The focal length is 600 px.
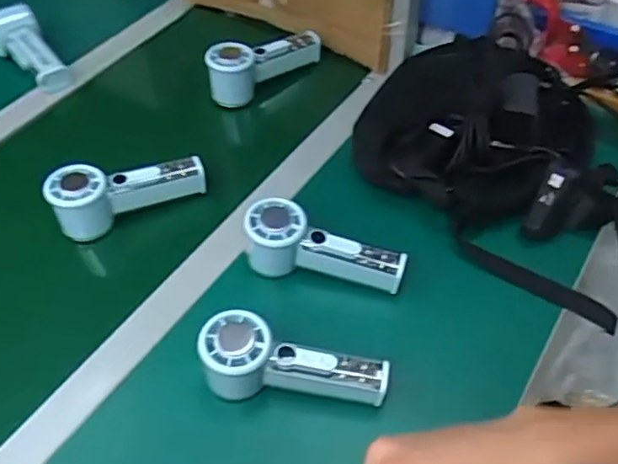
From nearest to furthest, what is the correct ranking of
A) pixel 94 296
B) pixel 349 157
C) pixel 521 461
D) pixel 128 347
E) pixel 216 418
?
1. pixel 521 461
2. pixel 216 418
3. pixel 128 347
4. pixel 349 157
5. pixel 94 296

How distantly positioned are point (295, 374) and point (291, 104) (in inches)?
16.86

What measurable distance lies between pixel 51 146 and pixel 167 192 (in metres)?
0.20

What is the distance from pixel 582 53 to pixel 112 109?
60.7 centimetres

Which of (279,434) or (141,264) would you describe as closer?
(279,434)

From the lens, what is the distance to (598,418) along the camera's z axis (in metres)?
0.35

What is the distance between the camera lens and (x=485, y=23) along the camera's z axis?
0.79 m

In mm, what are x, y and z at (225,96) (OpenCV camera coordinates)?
(-102, -165, 745)

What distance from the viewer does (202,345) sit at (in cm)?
47.8

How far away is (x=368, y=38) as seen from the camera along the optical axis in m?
0.77

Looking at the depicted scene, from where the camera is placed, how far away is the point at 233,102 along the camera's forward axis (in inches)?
29.61

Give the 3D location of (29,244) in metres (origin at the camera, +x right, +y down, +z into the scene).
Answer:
(-0.326, 0.015, 0.713)

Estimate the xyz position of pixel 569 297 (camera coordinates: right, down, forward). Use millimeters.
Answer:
(249, 63, 567)

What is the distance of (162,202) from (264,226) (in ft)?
0.48

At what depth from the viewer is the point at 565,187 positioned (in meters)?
0.58

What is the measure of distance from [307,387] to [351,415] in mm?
48

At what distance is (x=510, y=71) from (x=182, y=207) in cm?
40.7

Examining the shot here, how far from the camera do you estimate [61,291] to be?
0.74m

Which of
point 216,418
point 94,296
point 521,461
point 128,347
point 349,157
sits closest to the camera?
point 521,461

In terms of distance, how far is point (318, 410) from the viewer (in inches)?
19.92

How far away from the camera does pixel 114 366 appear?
1.803ft

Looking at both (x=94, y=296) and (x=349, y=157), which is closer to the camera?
(x=349, y=157)

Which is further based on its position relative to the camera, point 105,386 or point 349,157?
point 349,157
